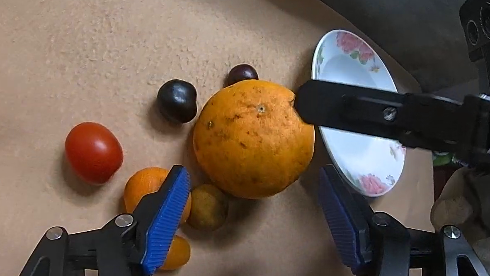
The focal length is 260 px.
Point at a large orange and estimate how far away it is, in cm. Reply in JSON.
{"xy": [253, 145], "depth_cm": 12.7}
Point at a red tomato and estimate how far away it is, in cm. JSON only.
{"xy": [94, 154], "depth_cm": 10.4}
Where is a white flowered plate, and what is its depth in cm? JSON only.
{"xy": [371, 162], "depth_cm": 25.4}
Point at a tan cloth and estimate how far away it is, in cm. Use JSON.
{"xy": [67, 4], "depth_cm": 13.0}
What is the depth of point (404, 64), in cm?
37.9
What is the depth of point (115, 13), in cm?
15.1
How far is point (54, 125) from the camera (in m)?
0.11
